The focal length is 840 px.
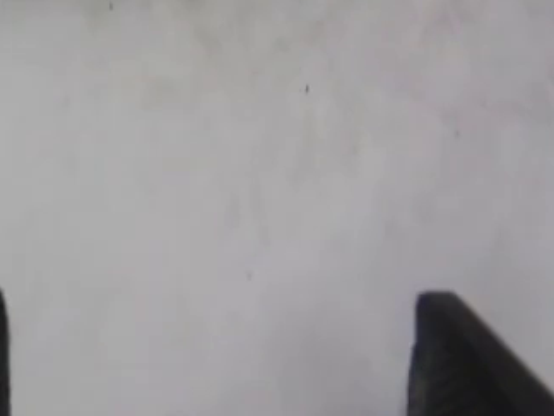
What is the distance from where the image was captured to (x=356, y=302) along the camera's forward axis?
0.277 m

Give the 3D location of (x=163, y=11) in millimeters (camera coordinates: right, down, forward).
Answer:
(-39, -67, 286)

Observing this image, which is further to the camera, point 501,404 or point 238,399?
point 238,399

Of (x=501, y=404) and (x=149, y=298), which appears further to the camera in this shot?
(x=149, y=298)

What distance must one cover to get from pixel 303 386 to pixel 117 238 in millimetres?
78

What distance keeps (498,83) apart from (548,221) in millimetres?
44

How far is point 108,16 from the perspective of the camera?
28.9 cm

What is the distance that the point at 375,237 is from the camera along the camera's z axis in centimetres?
27.5

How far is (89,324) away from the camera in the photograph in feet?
0.952

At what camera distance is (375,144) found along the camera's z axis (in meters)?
0.274

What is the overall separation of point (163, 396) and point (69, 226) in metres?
0.064

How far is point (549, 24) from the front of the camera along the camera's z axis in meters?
0.262

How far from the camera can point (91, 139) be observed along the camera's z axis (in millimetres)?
292

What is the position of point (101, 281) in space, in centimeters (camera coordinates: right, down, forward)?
(-5.9, 2.5, 29.1)

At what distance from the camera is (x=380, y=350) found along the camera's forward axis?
0.903 ft

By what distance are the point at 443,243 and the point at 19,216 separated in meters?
0.143

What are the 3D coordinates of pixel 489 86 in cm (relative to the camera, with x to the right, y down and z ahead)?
(6.6, -3.8, 26.6)

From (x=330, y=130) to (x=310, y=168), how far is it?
0.014 m

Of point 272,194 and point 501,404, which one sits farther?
point 272,194

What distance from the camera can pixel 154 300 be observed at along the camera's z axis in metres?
0.289

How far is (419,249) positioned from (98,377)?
0.372ft
